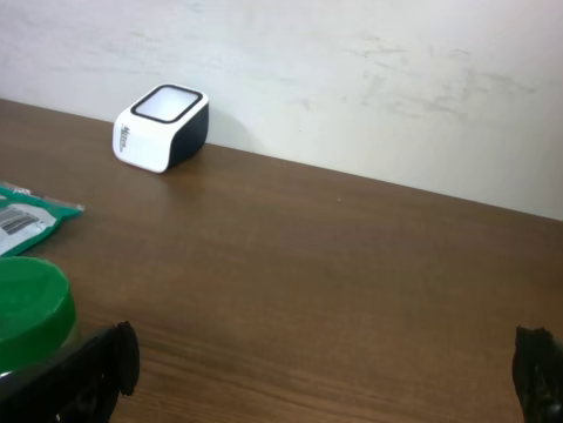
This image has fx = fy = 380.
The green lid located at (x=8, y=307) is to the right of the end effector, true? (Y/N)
N
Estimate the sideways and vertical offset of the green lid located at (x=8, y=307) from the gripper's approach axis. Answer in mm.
left 156 mm and down 54 mm
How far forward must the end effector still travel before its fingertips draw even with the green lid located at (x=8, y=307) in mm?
81 mm
